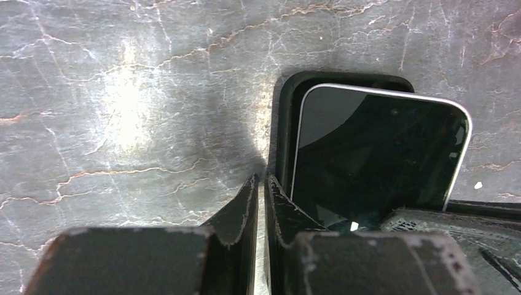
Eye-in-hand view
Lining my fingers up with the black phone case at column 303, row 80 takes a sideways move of 2 cm to the right.
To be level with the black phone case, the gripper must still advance 3 cm.
